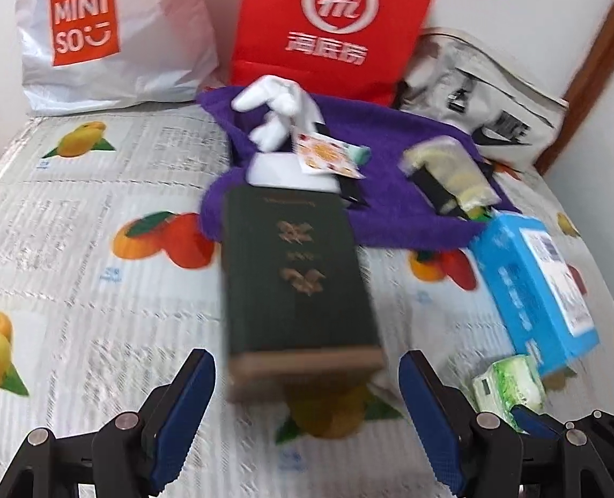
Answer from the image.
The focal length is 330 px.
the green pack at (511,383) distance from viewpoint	20.3 centimetres
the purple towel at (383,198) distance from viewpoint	32.6 centimetres
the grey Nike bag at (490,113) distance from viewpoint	42.3 centimetres
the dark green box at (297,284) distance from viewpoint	16.5 centimetres
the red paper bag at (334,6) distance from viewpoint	31.3 centimetres
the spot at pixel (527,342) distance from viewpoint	24.0 centimetres
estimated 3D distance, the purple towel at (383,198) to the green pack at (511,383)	21.2 centimetres
